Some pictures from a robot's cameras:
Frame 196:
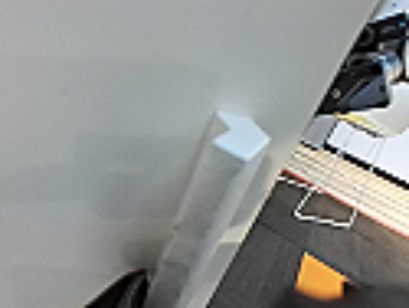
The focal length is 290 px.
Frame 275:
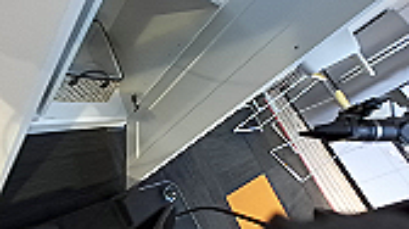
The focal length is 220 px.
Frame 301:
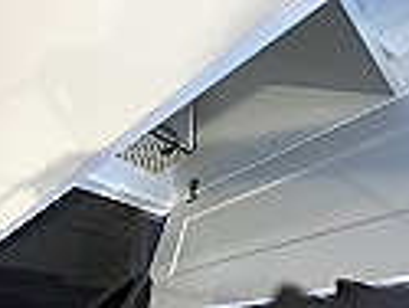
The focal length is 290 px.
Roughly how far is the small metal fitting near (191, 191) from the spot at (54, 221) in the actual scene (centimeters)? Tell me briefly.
~44 cm

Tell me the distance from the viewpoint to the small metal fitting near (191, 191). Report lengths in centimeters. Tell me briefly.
Somewhere near 100 cm.

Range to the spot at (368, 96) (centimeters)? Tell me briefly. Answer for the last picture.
70 cm from the camera.

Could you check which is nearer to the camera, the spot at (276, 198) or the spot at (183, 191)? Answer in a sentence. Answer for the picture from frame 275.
The spot at (183, 191) is in front.

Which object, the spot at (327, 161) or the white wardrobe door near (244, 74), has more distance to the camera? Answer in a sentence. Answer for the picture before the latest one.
That would be the spot at (327, 161).

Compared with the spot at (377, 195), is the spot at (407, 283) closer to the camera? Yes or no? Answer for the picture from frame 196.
yes

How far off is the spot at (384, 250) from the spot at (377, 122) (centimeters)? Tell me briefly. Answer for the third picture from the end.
roughly 101 cm

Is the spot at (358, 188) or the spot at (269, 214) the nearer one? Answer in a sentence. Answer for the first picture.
The spot at (269, 214) is nearer the lens.

